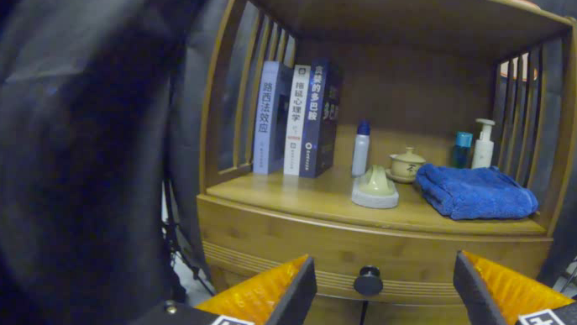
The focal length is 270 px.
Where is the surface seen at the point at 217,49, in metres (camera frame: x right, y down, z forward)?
(-0.116, -0.180, 0.362)

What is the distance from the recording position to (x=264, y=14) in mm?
463

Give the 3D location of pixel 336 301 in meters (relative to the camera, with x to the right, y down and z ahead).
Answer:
(0.055, 0.245, 0.370)

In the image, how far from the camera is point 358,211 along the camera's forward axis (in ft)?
1.215

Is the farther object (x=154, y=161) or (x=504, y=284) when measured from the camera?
(x=154, y=161)

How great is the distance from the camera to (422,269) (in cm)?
31.8

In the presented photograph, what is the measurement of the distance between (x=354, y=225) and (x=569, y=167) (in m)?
0.323

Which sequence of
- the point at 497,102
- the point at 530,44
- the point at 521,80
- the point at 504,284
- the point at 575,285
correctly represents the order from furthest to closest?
1. the point at 575,285
2. the point at 497,102
3. the point at 521,80
4. the point at 530,44
5. the point at 504,284

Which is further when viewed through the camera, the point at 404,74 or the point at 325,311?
the point at 404,74

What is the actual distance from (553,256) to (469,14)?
0.957 m

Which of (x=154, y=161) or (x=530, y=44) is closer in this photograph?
(x=530, y=44)

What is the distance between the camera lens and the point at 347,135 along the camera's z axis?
2.217 feet

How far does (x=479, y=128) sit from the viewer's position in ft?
1.840

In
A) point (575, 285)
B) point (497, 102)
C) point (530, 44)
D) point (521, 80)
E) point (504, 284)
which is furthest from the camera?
point (575, 285)

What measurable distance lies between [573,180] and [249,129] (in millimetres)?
941

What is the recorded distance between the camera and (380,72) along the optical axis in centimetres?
62.5

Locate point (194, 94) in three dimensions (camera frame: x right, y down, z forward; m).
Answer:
(-0.271, -0.202, 0.708)

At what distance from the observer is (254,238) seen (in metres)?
0.385

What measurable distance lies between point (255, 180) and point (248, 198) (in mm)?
99

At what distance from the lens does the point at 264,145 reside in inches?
21.38

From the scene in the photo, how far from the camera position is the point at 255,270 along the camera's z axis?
39.4 cm

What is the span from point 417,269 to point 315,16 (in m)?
0.547

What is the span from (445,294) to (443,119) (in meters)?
0.480
